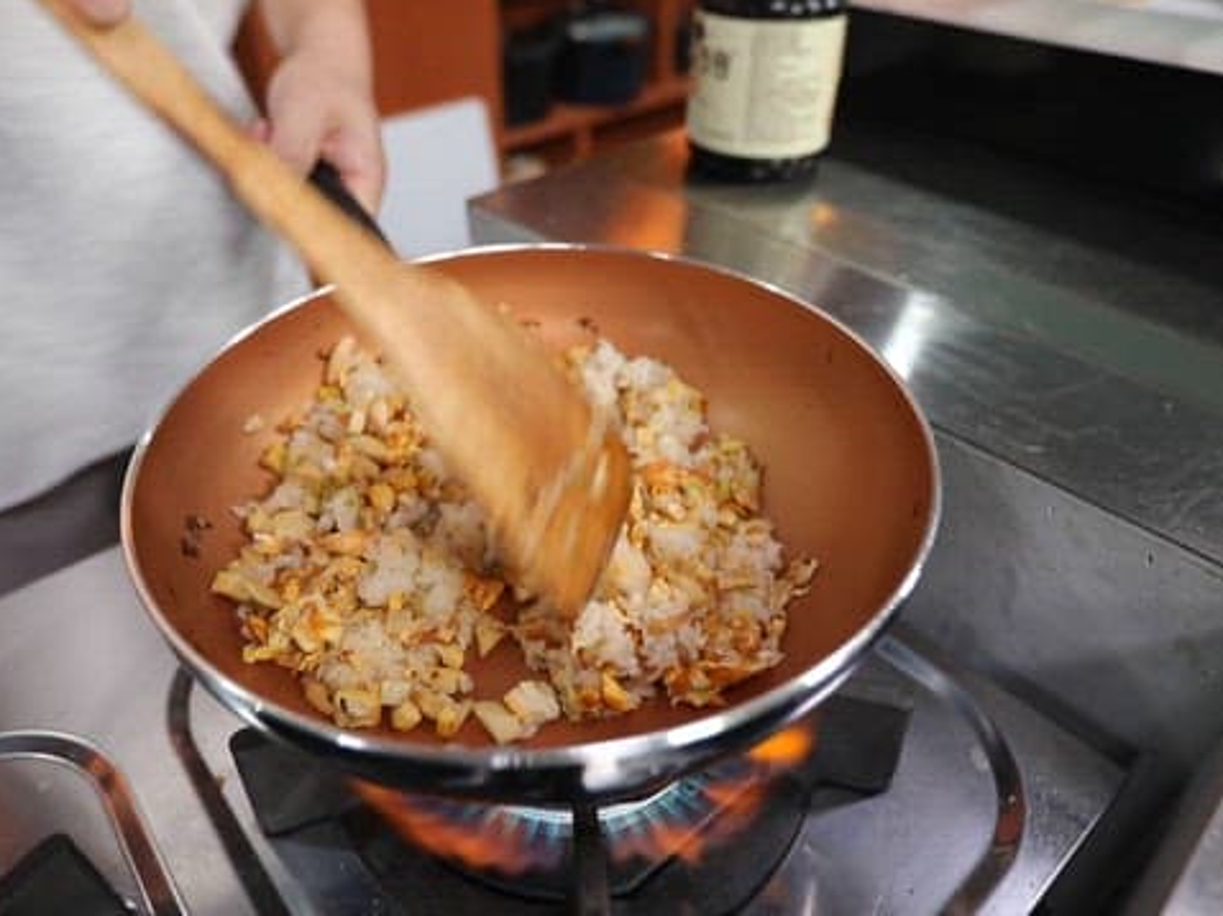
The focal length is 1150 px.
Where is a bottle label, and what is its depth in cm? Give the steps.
Pixel: (763, 85)
Endpoints: (689, 116), (840, 55)
Apparent size = sqrt((840 - 689)**2 + (116 - 55)**2) = 163 px
True size ~ 8.5 cm
Distance = focal length * true size / apparent size = 1150 * 8.5 / 163 = 60.0 cm
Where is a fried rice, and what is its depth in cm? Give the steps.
Pixel: (438, 579)
Endpoints: (234, 559), (812, 569)
Apparent size = sqrt((812 - 234)**2 + (569 - 559)**2) = 578 px
True size ~ 20.8 cm
Distance = focal length * true size / apparent size = 1150 * 20.8 / 578 = 41.4 cm
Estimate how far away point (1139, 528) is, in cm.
41.8
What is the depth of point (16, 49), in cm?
50.1
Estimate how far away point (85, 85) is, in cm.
52.1
